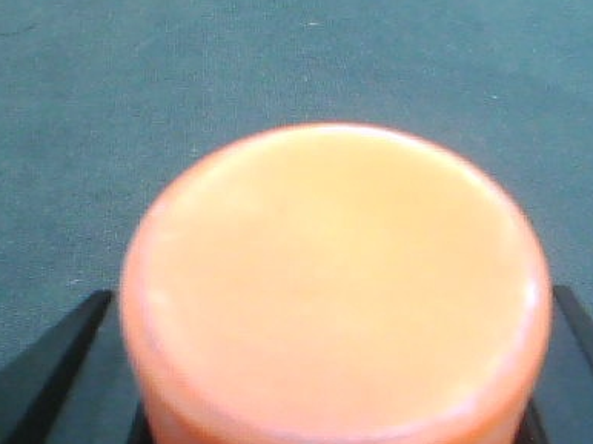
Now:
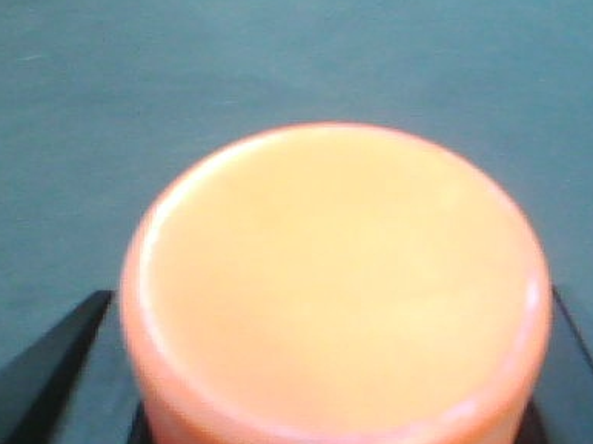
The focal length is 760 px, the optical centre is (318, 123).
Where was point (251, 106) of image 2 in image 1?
[522, 100]
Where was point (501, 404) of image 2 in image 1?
on the gripper
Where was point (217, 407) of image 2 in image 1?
moved
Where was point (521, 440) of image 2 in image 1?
on the gripper
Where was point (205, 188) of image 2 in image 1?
moved
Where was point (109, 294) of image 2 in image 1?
on the gripper
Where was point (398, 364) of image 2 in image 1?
moved
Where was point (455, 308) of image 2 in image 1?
moved
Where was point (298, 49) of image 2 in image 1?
[570, 51]
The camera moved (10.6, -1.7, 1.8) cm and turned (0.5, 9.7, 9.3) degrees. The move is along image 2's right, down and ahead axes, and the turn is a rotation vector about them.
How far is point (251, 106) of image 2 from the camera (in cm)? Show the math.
In image 1: (522, 100)
Lens distortion: small
Without the rotation = (522, 100) rotated by (-0.5, -9.7, -9.3) degrees = (384, 86)
Parallax in x = 384 - 251 = 133 px
Pixels from centre = 384 - 318 = 66 px
Depth = (focal length * move right - pixels from centre * move ahead) / parallax = (760 * 10.6 - 66 * 1.8) / 133 = (8056 - 118.8) / 133 = 7937.2 / 133 = 59.7 cm
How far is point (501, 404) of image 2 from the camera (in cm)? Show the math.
In image 1: it moves with the camera, so can't triangulate
Estimated depth ~ 7.5 cm
